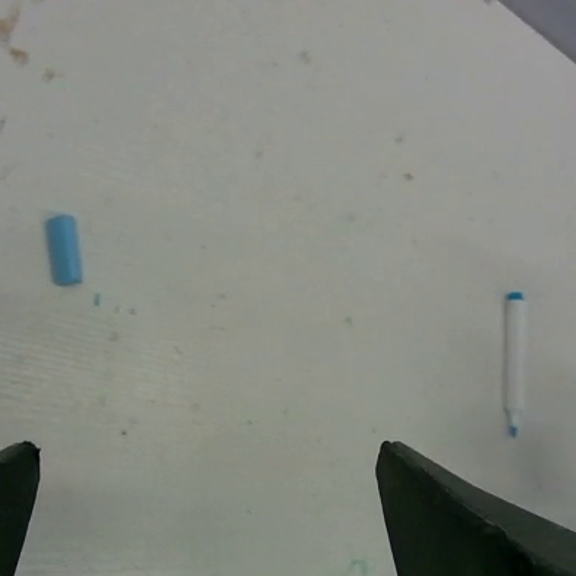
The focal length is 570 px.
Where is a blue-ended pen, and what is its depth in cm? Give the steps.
Pixel: (516, 307)
Edge pixels: (513, 436), (517, 292)
Size in pixels = sqrt((517 - 513)**2 + (436 - 292)**2) = 144 px
Real size ~ 11.3 cm
Depth = focal length * real size / size in pixels = 570 * 11.3 / 144 = 44.7 cm
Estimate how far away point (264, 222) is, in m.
0.327
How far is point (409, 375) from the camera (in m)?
0.378
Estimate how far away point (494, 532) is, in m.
0.088
